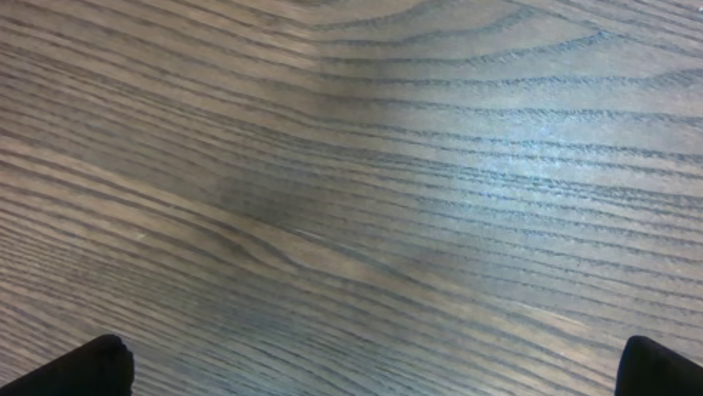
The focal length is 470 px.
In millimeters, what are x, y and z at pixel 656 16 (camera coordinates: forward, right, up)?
(186, 127, 75)

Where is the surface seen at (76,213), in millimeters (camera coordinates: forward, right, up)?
(215, -126, -7)

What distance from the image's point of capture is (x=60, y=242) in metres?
0.217

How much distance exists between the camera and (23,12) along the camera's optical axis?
21.2cm

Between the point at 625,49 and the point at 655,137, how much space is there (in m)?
0.039

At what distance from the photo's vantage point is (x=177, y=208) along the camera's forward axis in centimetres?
21.1

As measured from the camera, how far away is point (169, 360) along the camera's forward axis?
0.216 m

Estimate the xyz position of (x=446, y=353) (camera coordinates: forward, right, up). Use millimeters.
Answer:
(203, 42, -69)

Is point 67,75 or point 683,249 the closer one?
point 683,249

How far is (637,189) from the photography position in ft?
0.627

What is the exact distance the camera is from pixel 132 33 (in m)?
0.208

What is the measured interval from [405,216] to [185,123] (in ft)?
0.346

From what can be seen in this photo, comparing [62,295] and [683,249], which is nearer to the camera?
[683,249]

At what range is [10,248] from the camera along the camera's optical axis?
22.0 centimetres

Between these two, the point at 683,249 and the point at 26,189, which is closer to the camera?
the point at 683,249

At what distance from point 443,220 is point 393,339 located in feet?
0.187

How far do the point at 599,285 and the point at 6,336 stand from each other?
0.272 metres

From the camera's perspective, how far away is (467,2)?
193 millimetres

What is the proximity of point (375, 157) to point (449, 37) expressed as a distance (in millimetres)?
60

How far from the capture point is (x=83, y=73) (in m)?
0.211

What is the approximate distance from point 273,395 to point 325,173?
103 mm
